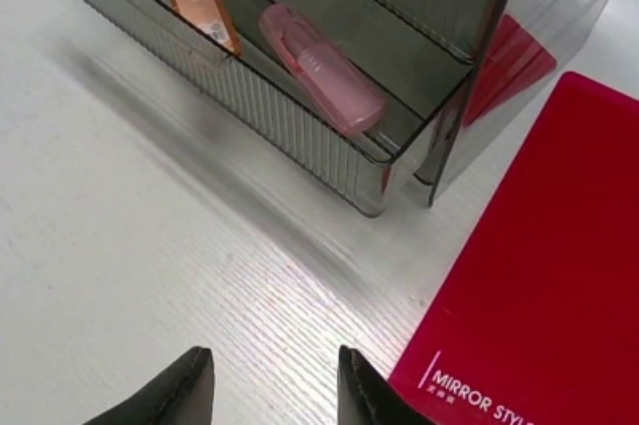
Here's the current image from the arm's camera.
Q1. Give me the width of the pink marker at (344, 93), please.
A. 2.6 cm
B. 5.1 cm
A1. A

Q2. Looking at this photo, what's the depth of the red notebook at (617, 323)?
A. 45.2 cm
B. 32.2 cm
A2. B

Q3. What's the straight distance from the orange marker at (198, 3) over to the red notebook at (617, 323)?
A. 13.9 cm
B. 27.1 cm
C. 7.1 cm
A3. B

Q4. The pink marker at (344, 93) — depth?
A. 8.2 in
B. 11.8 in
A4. B

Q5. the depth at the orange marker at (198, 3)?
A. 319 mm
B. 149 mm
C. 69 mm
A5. A

